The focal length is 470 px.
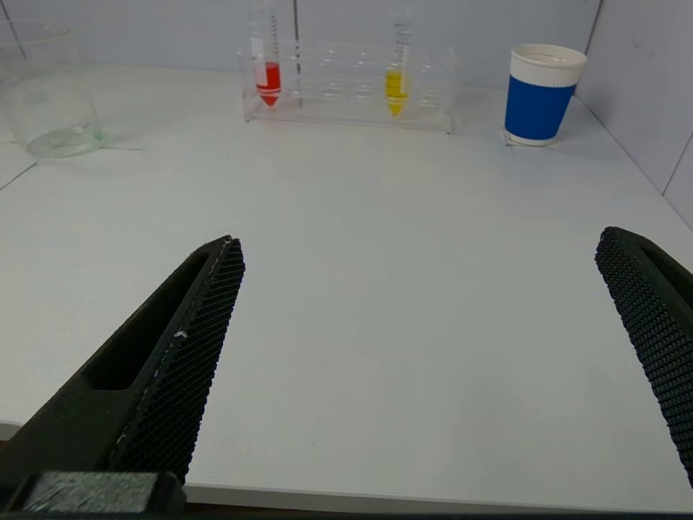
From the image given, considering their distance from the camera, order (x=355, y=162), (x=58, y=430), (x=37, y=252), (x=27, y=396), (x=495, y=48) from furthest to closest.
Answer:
1. (x=495, y=48)
2. (x=355, y=162)
3. (x=37, y=252)
4. (x=27, y=396)
5. (x=58, y=430)

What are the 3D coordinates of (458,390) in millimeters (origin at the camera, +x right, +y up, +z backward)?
(61, -70, -249)

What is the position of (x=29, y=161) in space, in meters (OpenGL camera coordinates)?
(-0.293, 0.091, -0.460)

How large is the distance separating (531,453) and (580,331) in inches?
3.90

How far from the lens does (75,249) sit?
0.35 metres

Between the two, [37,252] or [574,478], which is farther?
[37,252]

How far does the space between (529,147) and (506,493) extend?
0.39 m

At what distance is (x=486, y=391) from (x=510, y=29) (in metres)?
0.55

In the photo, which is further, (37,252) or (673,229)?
(673,229)

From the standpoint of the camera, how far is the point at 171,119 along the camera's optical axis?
545 mm

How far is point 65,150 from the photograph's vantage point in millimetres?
465

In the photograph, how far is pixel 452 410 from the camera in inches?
9.42

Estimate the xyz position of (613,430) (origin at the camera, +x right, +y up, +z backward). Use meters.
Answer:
(0.136, -0.087, -0.228)

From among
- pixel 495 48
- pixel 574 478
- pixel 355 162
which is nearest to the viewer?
pixel 574 478

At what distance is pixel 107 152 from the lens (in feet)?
1.56

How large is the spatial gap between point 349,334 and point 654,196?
1.089ft

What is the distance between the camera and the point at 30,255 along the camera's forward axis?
345 millimetres

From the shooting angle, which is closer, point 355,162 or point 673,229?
point 673,229

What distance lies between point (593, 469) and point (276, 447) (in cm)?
15.1

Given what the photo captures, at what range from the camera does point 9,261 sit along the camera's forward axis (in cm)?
33.9

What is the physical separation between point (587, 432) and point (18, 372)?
0.987 ft

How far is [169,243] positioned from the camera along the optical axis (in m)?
0.36

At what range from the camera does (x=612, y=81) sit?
0.54 meters
